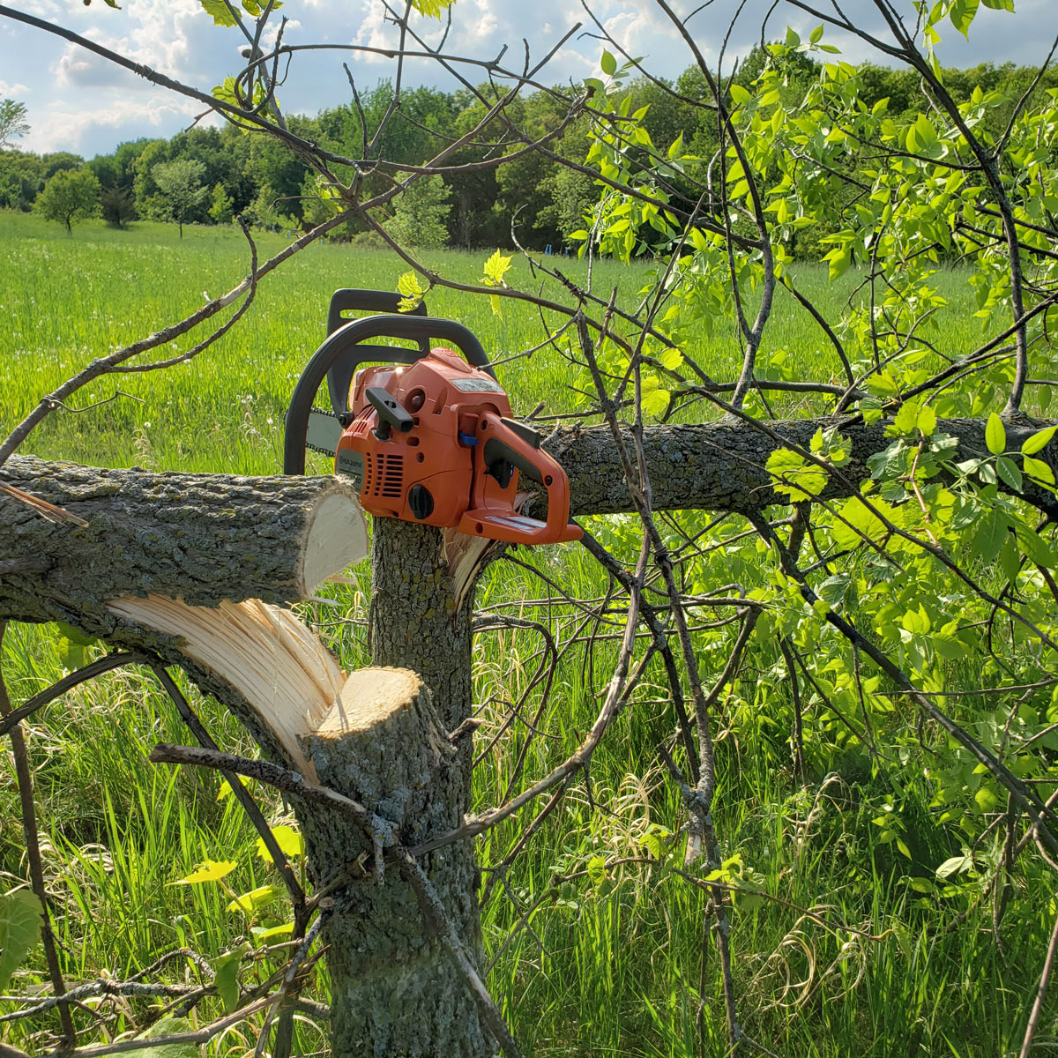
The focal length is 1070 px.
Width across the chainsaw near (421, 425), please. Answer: 20.2 cm
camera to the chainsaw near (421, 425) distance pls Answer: 108.3 cm
